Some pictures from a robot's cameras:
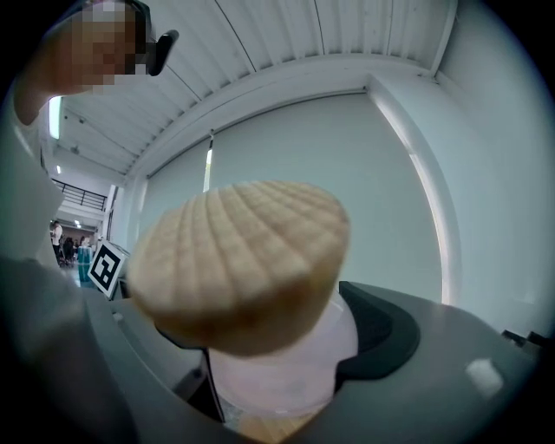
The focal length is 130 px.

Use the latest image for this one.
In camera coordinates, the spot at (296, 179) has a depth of 86 cm.
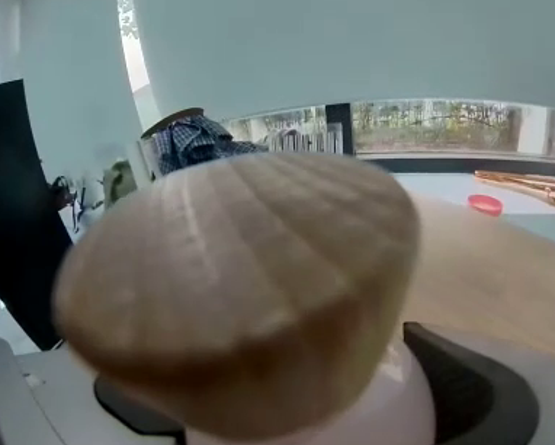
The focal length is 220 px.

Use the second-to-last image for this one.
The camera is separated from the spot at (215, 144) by 121 cm.
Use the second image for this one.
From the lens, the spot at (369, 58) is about 46 cm away.
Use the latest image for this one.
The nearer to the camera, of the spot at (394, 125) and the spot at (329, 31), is the spot at (329, 31).
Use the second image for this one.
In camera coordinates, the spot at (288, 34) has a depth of 51 cm.
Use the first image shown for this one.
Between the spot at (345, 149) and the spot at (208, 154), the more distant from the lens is the spot at (208, 154).
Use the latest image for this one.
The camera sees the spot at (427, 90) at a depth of 43 cm.
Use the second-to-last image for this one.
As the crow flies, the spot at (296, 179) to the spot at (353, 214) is 43 cm.
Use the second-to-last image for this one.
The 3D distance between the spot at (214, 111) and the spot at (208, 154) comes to 46 cm.
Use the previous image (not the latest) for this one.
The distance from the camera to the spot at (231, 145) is 113 cm.
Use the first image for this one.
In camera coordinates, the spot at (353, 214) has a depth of 72 cm.
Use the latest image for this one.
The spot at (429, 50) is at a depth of 38 cm.
